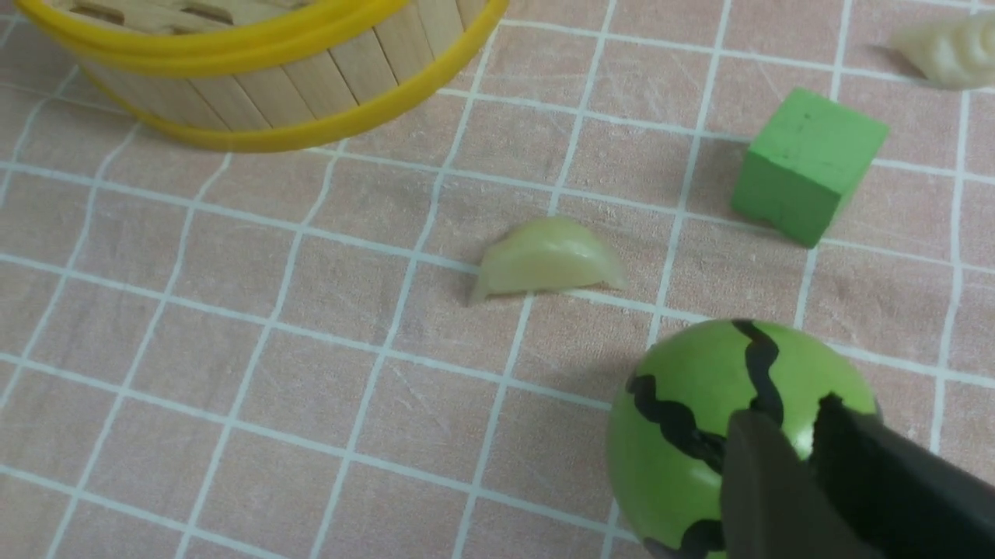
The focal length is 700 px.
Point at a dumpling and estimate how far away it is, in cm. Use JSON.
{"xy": [550, 257], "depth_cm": 25.0}
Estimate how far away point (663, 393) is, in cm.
18.7
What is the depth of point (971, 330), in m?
0.25
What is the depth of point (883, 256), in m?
0.26
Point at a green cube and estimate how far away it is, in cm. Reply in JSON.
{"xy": [817, 144], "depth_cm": 23.9}
